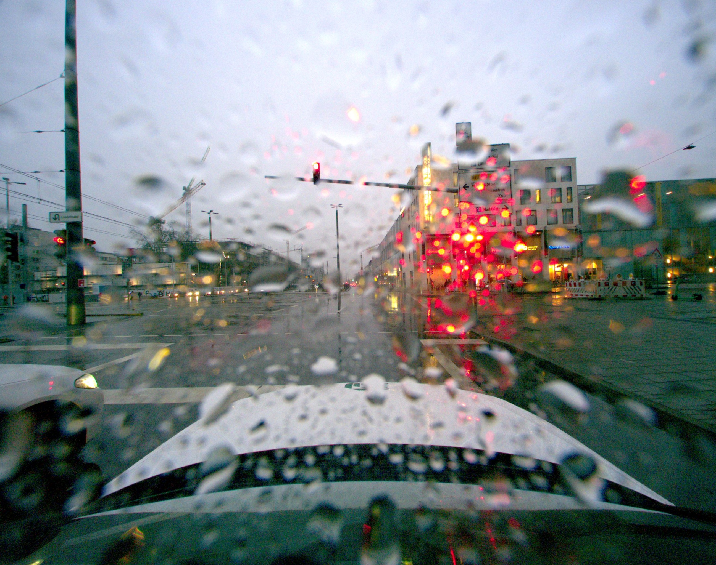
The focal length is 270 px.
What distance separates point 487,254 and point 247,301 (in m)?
39.7

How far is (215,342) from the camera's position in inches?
279

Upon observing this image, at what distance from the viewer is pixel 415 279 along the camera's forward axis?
50844 mm

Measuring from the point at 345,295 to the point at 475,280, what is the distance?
2795cm

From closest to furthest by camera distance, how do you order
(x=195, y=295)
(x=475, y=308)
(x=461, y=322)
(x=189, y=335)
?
(x=189, y=335) → (x=461, y=322) → (x=475, y=308) → (x=195, y=295)

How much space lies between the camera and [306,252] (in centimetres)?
3924

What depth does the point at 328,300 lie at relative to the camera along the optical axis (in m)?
39.8

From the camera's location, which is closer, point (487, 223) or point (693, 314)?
point (693, 314)

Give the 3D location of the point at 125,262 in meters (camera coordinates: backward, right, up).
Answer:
(-47.71, -42.29, 3.23)

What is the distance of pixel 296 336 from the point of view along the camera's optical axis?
295 inches

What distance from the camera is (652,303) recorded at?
1408cm

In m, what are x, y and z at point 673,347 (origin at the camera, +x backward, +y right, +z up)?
(-5.00, 5.80, -1.22)

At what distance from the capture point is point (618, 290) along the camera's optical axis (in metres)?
14.8

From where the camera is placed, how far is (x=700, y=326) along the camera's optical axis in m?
6.68

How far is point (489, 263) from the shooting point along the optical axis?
4836 cm

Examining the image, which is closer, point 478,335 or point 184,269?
point 478,335

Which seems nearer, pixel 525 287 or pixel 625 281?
pixel 625 281

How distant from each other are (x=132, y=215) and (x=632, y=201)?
68.5 m

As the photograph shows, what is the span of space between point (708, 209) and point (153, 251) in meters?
125

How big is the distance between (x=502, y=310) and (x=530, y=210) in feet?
14.6

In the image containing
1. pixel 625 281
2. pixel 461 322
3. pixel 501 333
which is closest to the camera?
pixel 501 333

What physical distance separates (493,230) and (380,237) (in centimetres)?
2148

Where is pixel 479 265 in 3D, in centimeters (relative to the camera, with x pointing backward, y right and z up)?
(-5371, 2328, 307)
